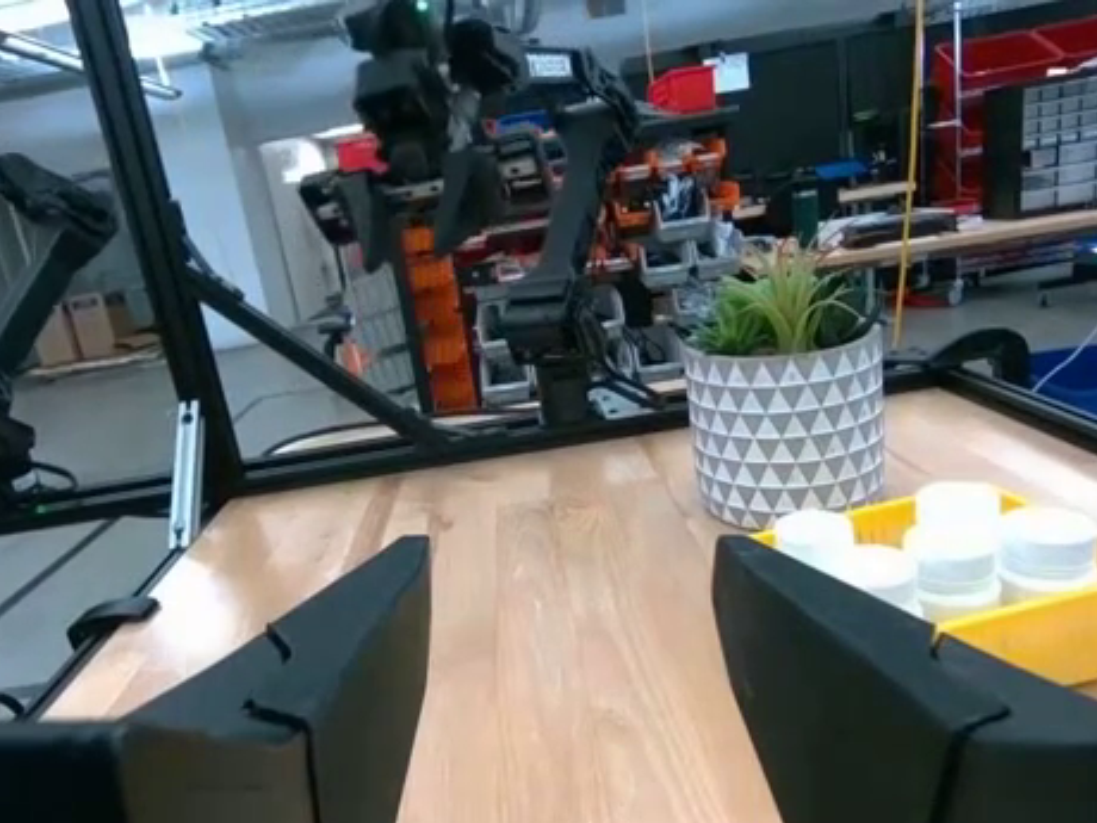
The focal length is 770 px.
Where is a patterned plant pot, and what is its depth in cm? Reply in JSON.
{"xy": [785, 409], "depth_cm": 49.8}
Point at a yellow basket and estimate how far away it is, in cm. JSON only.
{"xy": [1067, 633], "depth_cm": 31.6}
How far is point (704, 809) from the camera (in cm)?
31.2
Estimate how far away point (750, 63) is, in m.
4.00
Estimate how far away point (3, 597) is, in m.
2.68
